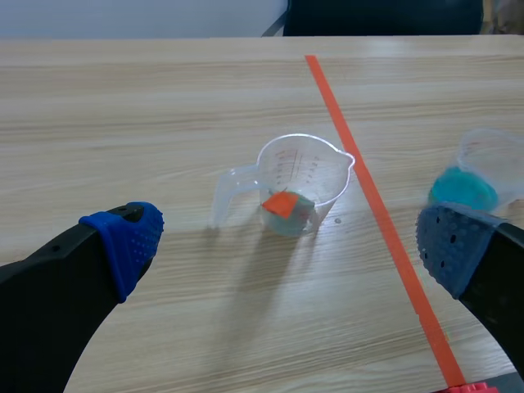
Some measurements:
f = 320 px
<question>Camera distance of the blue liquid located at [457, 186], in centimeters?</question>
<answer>38.1cm</answer>
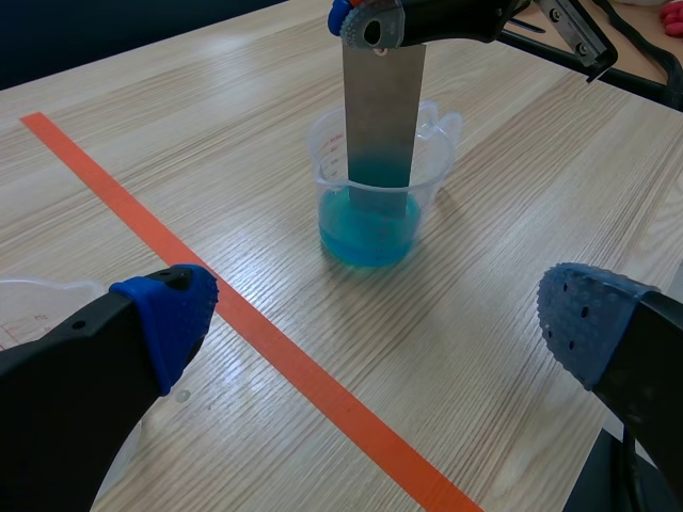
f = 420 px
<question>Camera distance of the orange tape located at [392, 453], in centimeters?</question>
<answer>22.8cm</answer>
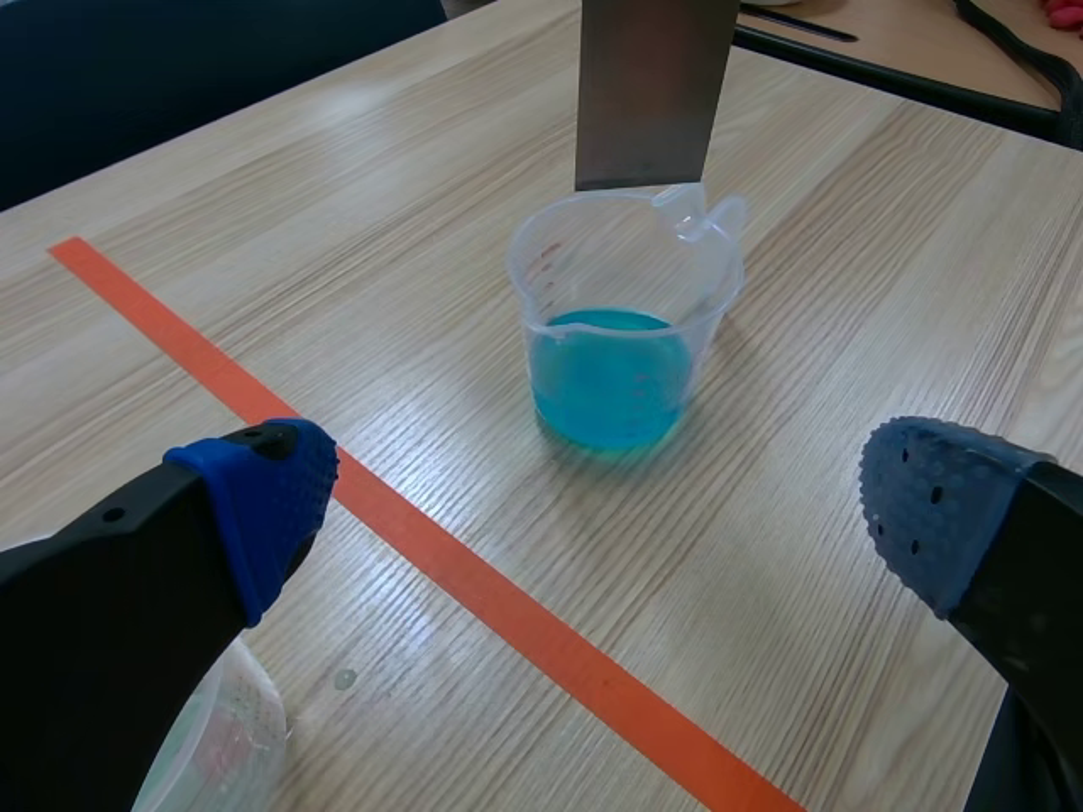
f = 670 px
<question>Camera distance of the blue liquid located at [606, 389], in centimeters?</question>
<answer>27.6cm</answer>
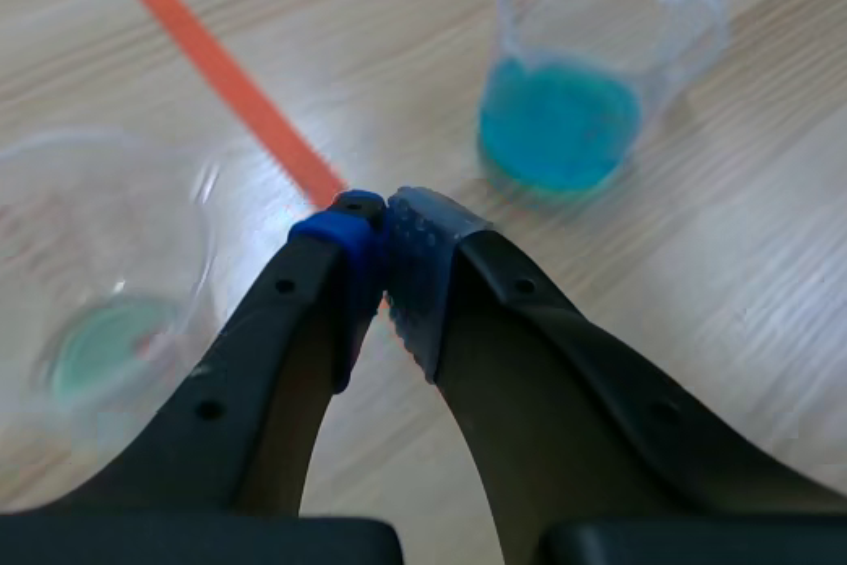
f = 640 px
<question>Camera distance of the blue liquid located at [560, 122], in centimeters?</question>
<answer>27.8cm</answer>
